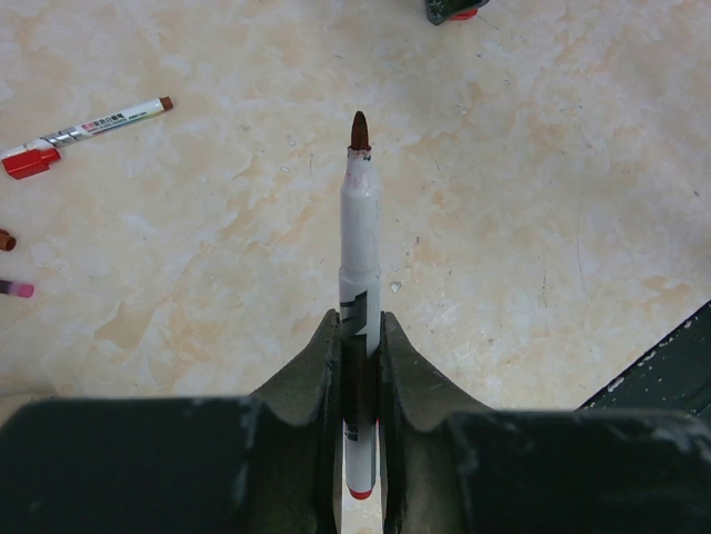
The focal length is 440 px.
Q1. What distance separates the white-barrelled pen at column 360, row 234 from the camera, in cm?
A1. It's roughly 9.2cm from the lens.

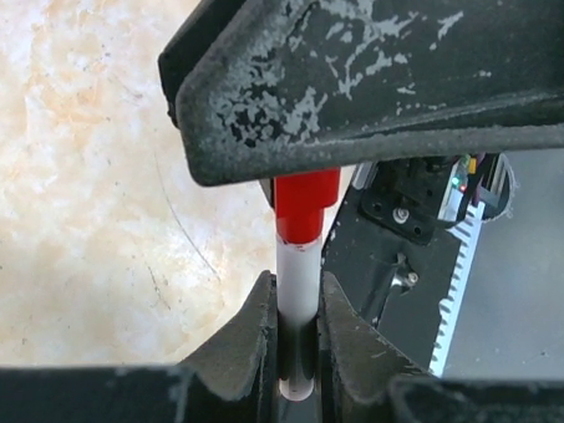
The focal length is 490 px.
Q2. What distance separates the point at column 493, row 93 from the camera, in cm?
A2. It's roughly 6.7cm from the lens.

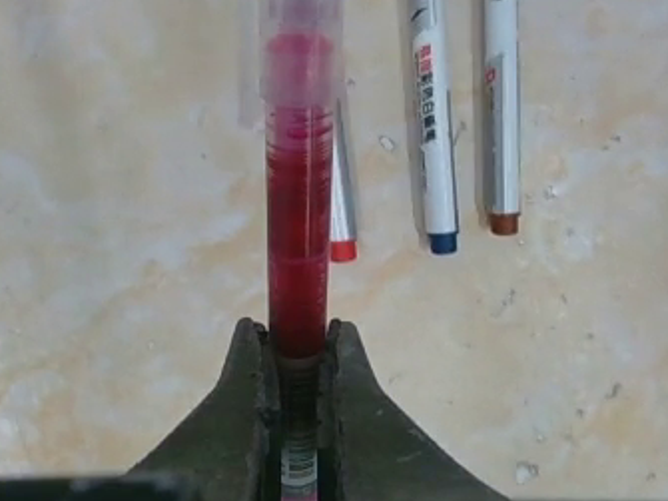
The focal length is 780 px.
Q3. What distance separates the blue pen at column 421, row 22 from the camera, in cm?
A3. It's roughly 23.9cm from the lens.

